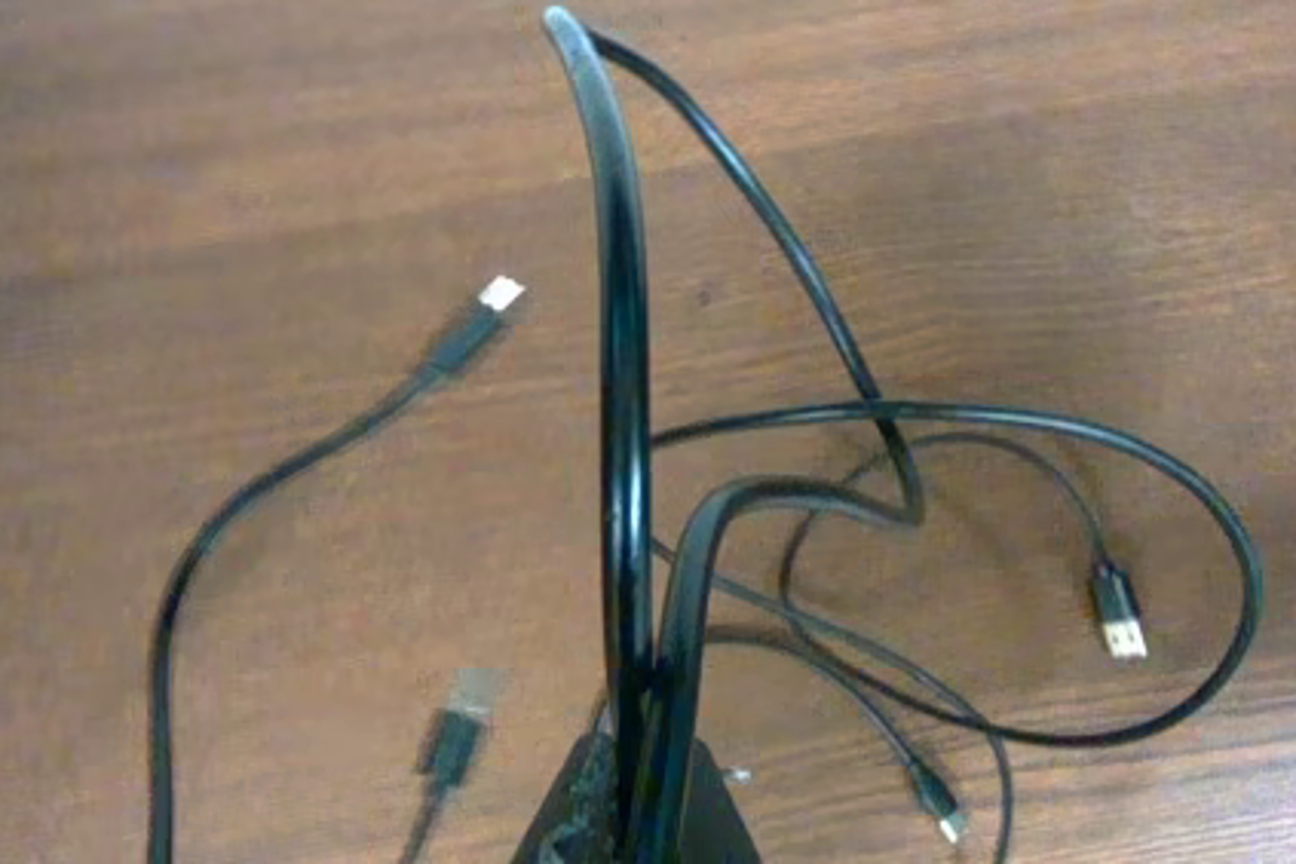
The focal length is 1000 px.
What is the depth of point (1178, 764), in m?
0.350
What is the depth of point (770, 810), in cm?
34.5
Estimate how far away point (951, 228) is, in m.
0.407
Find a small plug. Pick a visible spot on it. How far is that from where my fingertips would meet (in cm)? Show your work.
Where the fingertips would meet: pixel (654, 788), depth ≈ 9.5 cm
Small plug: pixel (1113, 602), depth ≈ 36.3 cm
Ahead = object depth - fingertip depth = 36.3 - 9.5 = 26.8 cm
Right of the fingertips ≈ 16.5 cm
Down from the fingertips ≈ 2.7 cm
Total distance = √(ahead² + right² + down²) = √(26.8² + 16.5² + 2.7²) = 31.6 cm
